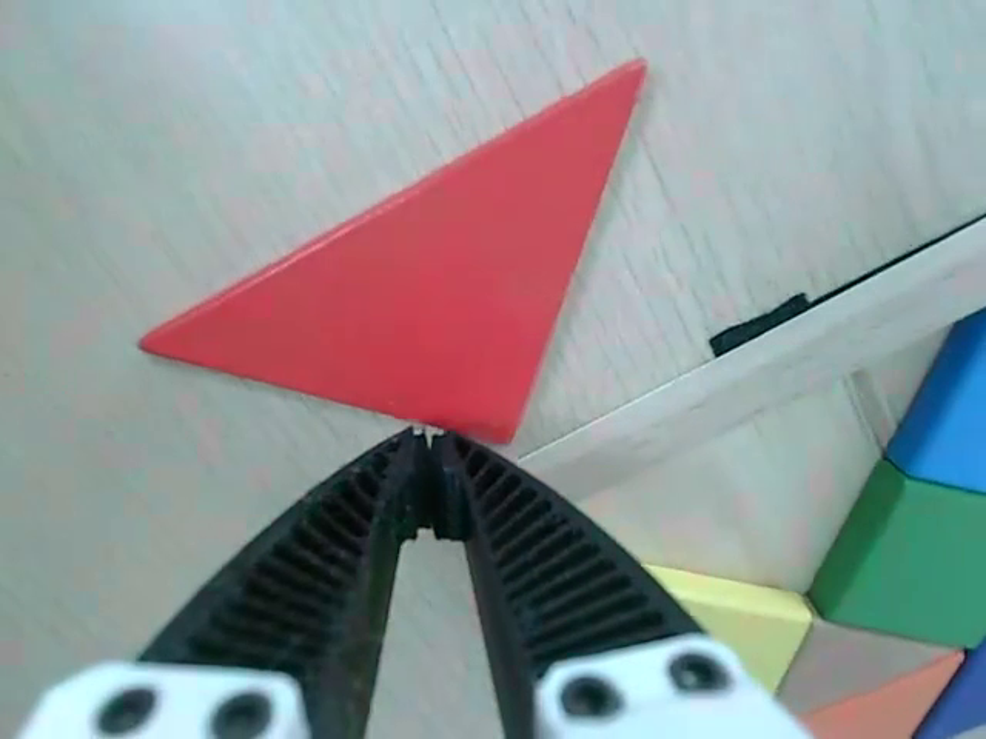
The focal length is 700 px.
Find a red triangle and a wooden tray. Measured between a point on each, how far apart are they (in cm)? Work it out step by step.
Red triangle: at (416, 300), depth ≈ 12.8 cm
Wooden tray: at (771, 370), depth ≈ 13.2 cm
Difference across the image ≈ 6.7 cm
Depth difference = 13.2 - 12.8 = 0.4 cm
Straight-line distance = √(difference across the image² + depth difference²) = √(6.7² + 0.4²) = 6.7 cm
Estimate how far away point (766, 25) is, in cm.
11.3
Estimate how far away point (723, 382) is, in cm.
13.3
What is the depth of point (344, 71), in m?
0.115
